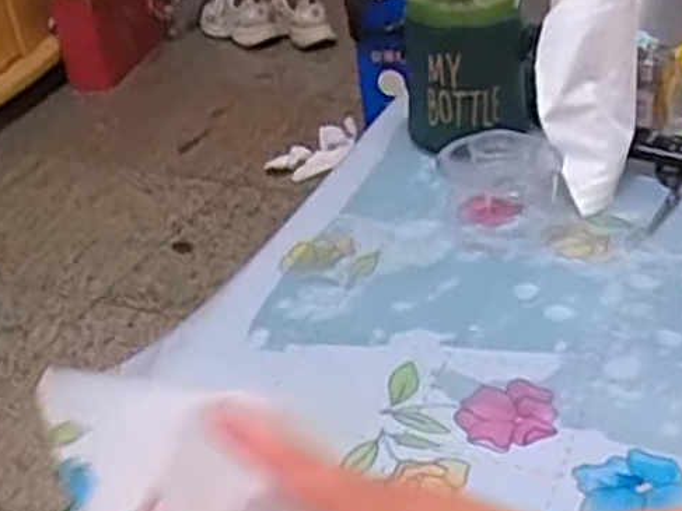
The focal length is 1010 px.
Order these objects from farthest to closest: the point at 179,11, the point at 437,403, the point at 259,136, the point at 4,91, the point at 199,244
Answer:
the point at 179,11 → the point at 4,91 → the point at 259,136 → the point at 199,244 → the point at 437,403

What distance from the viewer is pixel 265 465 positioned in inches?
16.36

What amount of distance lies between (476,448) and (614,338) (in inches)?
5.69

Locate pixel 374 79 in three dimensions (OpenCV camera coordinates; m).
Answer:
(0.056, -0.286, 1.659)

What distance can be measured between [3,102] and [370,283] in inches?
61.63

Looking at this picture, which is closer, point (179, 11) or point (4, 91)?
point (4, 91)

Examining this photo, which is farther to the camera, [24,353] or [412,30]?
[24,353]

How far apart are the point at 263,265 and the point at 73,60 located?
4.935 ft

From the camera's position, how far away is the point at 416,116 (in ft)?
3.089

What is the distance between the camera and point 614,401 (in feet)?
2.017

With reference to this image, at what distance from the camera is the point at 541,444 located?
58.6cm

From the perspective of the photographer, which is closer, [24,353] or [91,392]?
[91,392]

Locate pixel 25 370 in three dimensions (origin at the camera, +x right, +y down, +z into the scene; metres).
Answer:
(-0.427, 0.158, 1.430)

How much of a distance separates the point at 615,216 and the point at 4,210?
1302 millimetres

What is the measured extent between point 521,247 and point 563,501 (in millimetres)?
276

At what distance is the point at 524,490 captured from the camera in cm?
55.6

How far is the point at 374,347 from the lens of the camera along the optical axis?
0.691 metres

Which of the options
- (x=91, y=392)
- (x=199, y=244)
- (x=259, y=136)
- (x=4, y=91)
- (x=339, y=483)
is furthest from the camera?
(x=4, y=91)

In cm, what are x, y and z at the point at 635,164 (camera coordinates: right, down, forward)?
(24.8, -7.7, 83.7)

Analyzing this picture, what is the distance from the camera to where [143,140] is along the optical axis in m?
1.973

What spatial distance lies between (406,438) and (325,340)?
0.121 metres

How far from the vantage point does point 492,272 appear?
748mm

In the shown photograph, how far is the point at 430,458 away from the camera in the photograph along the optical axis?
585mm
